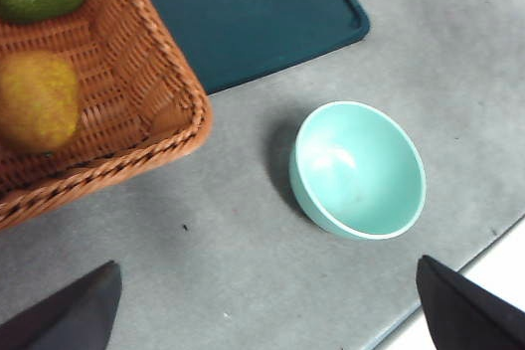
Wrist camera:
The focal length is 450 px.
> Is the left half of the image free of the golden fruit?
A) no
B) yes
A) no
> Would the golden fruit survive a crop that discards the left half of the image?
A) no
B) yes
A) no
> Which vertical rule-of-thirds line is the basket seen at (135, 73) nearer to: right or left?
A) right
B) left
B) left
